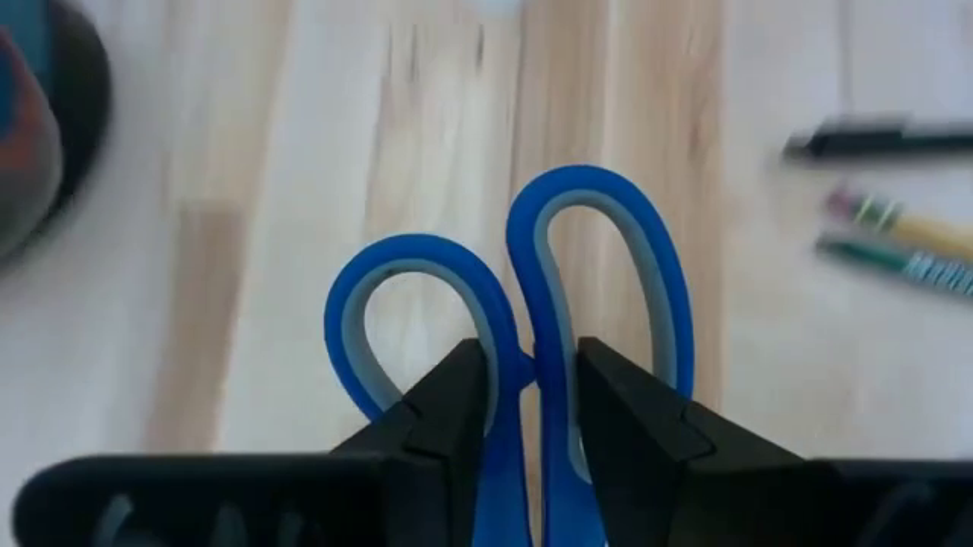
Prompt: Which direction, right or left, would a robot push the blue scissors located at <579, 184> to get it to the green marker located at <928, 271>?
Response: Right.

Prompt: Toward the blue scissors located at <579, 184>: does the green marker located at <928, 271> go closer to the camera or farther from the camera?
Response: Closer.

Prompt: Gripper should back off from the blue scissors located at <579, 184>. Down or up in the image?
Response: Down.

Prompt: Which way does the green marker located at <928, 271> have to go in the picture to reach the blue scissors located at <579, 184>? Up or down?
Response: Up.

